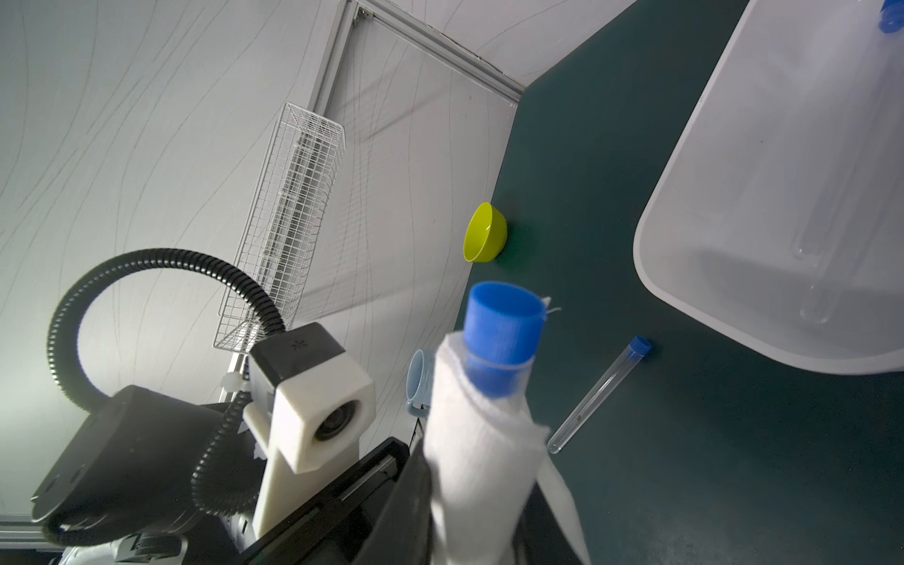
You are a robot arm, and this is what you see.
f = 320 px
### I want to know how far the white cloth seen at (x=472, y=524) is from the camera. I need it in mm.
68 mm

### how far left or right do the fingers have to go to be in line with the white cloth seen at (x=472, y=524)
I need it in mm.
right 2 mm

